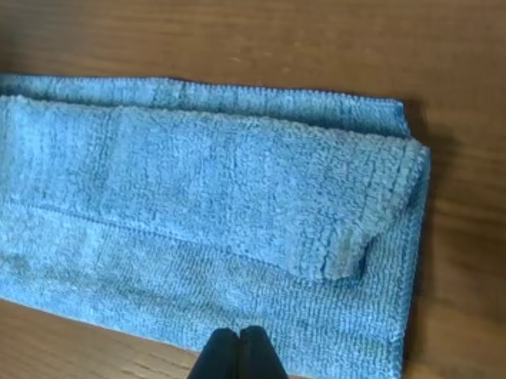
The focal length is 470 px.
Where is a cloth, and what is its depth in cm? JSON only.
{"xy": [172, 209], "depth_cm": 20.8}
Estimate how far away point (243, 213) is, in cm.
19.3
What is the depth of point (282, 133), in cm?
18.3
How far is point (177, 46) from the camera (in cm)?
25.1
